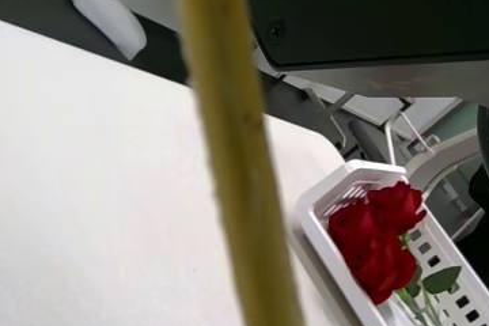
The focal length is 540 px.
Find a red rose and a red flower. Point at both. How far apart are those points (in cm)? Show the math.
Red rose: pixel (398, 207), depth ≈ 76.7 cm
Red flower: pixel (381, 264), depth ≈ 64.3 cm
Difference across the image ≈ 6.0 cm
Depth difference = 76.7 - 64.3 = 12.4 cm
Straight-line distance = √(difference across the image² + depth difference²) = √(6.0² + 12.4²) = 13.8 cm
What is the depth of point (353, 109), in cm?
463.5
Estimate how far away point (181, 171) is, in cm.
58.9
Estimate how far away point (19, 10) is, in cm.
191.1
